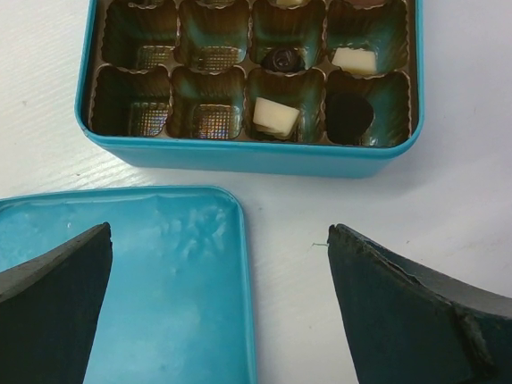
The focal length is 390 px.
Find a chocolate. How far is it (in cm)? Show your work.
Location: (348, 112)
Endpoints: (325, 118), (373, 118)
Size in pixels = 373 - 325 = 48 px
Physical size ≈ 2.9 cm
Distance = focal length · physical size / size in pixels = 390 · 2.9 / 48 = 23.6 cm
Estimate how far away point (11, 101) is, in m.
0.279
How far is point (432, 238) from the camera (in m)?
0.234
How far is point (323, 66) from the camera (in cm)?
20.8
